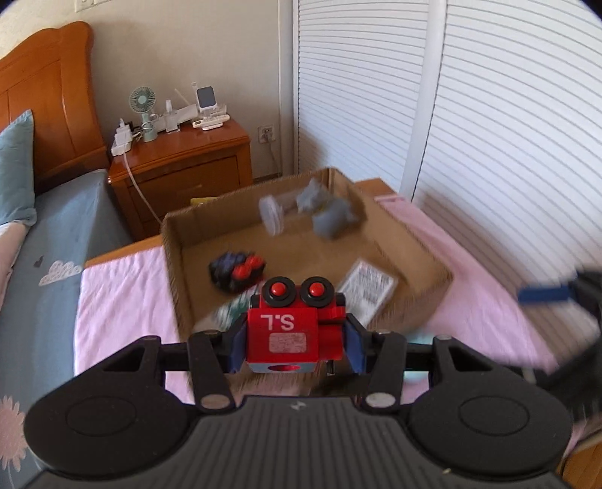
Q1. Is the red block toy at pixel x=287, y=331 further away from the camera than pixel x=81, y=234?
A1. no

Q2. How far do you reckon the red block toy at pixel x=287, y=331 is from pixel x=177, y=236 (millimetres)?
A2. 274 mm

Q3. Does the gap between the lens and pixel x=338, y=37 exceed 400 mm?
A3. yes

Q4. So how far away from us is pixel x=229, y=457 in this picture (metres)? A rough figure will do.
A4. 0.04 m

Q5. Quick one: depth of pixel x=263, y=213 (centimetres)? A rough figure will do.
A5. 36 cm

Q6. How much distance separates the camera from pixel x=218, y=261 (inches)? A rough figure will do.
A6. 12 in

